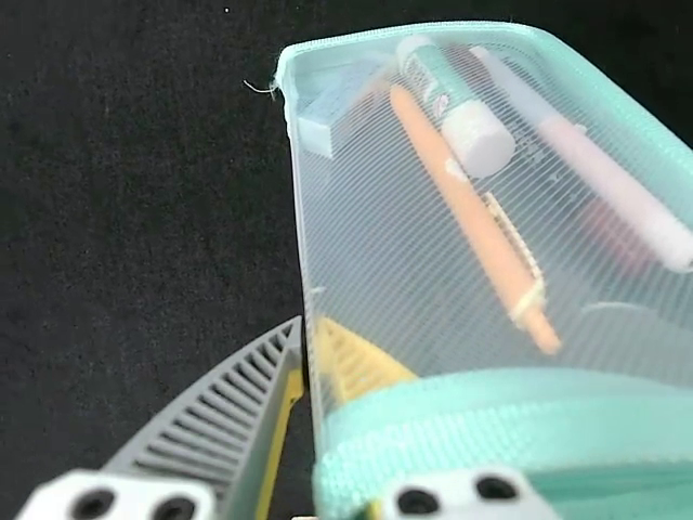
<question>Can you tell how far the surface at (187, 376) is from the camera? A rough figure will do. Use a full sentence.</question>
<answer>In camera coordinates, the surface at (187, 376) has a depth of 27 cm.</answer>
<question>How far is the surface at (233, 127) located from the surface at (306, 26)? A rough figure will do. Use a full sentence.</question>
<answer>The surface at (233, 127) and the surface at (306, 26) sit about 6 cm from each other.</answer>
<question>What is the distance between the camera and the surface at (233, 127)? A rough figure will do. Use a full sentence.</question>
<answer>Relative to the camera, the surface at (233, 127) sits at a depth of 25 cm.</answer>
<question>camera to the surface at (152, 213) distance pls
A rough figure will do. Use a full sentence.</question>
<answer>The range from the camera to the surface at (152, 213) is 26 cm.</answer>
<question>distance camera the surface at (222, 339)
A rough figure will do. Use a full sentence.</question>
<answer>The camera's distance to the surface at (222, 339) comes out to 27 cm.</answer>
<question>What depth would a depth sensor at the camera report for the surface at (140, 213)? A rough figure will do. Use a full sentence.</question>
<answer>From the viewpoint of this photo, the surface at (140, 213) is 26 cm away.</answer>
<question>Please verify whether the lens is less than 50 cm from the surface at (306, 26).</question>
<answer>Yes</answer>
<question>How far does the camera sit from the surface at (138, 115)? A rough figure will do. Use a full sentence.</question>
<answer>The range from the camera to the surface at (138, 115) is 25 cm.</answer>
